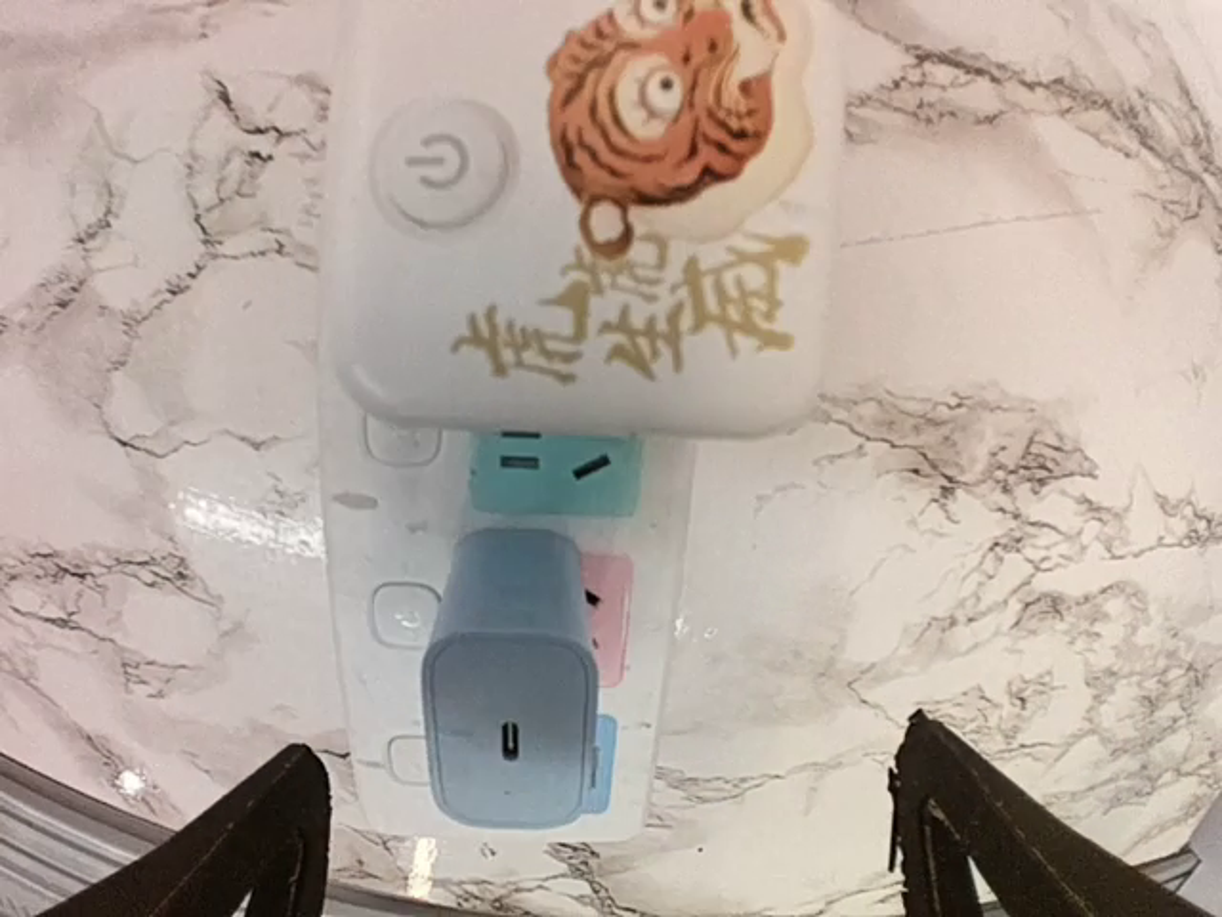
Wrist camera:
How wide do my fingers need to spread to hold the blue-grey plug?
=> About 2.7 cm.
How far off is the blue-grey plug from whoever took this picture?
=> About 9.6 cm.
